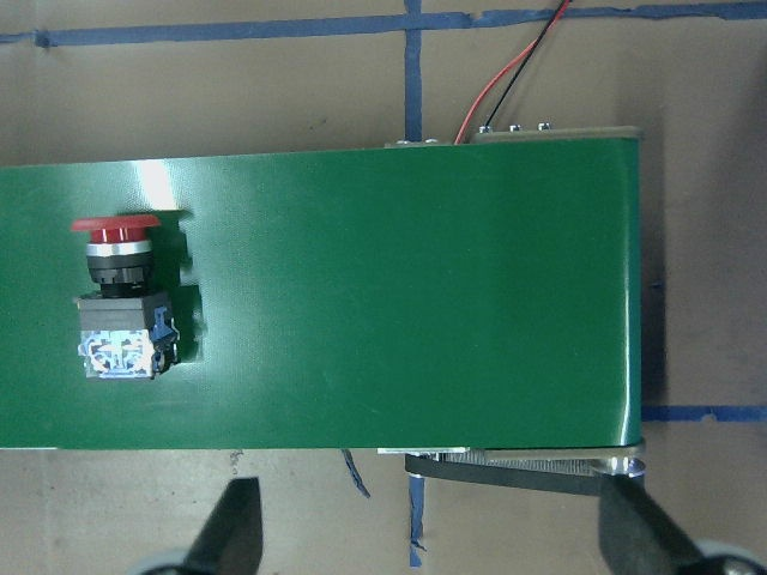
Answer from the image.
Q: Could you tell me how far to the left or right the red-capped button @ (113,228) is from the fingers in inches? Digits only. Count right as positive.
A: -5.7
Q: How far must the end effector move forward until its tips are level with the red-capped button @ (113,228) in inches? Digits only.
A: 4.7
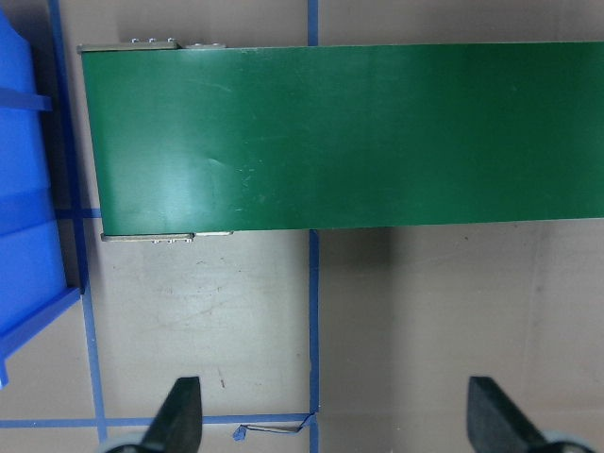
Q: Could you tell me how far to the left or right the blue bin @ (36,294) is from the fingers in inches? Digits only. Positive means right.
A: -10.2
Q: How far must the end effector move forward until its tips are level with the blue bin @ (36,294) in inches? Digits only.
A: 9.2
